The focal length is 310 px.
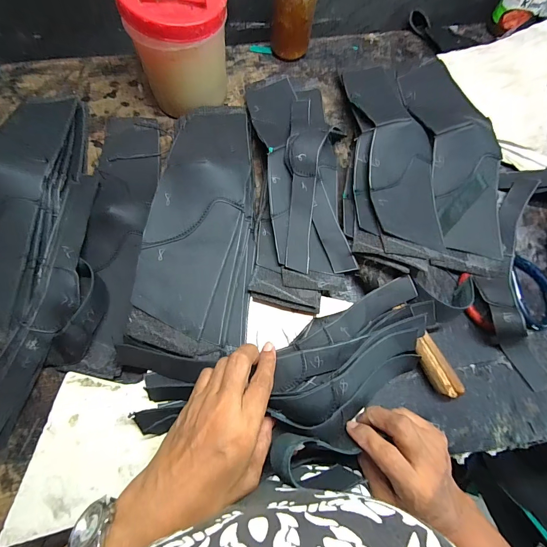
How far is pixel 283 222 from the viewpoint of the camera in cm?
35.8

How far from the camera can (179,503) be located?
0.21m

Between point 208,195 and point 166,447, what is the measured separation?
0.22 meters

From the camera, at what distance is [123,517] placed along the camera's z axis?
21.3 cm

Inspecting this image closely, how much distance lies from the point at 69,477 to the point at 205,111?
0.44m

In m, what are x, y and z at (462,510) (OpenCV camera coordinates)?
(0.171, 0.216, 0.302)

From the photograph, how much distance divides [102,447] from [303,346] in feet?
0.69

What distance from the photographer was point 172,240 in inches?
11.76

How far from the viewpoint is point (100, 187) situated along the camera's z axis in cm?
35.9

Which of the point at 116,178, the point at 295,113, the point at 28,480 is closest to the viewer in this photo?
the point at 28,480

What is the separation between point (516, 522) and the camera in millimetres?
733

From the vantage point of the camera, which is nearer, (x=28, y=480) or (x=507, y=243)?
(x=28, y=480)

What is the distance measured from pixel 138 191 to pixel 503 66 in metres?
0.55

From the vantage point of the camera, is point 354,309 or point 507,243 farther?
point 507,243

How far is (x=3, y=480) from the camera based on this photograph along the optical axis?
0.953 ft

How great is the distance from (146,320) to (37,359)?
0.434 ft

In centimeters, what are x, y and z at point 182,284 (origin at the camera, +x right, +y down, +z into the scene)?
(-8.9, 1.0, 29.7)

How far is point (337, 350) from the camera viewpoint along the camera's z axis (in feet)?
1.04

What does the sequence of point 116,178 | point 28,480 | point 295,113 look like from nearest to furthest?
point 28,480 < point 116,178 < point 295,113

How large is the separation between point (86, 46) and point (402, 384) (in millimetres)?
683

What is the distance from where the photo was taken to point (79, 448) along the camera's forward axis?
0.945 ft

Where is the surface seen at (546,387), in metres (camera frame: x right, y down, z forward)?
(0.293, 0.122, 0.357)
